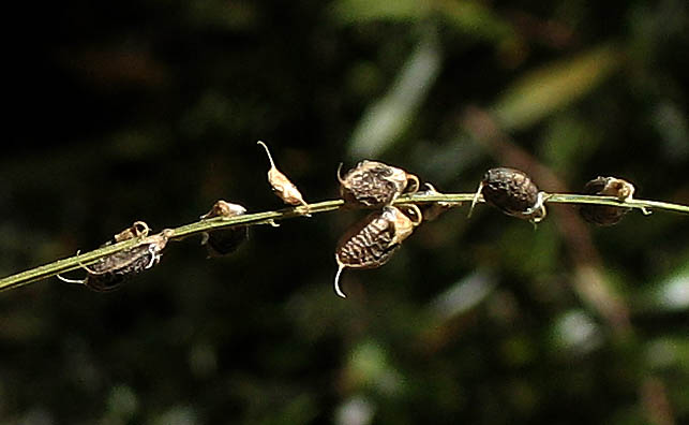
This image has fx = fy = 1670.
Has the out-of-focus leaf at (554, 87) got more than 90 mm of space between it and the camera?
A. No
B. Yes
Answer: B. Yes
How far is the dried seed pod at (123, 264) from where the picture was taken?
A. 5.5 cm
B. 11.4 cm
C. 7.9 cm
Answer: C. 7.9 cm
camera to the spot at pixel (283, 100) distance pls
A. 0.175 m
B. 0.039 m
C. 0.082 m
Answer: A. 0.175 m
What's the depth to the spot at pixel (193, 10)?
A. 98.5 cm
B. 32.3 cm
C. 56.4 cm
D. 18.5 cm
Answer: D. 18.5 cm
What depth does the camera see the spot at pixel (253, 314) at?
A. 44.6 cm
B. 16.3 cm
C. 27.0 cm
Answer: B. 16.3 cm
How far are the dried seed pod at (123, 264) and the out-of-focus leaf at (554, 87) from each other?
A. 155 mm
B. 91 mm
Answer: B. 91 mm
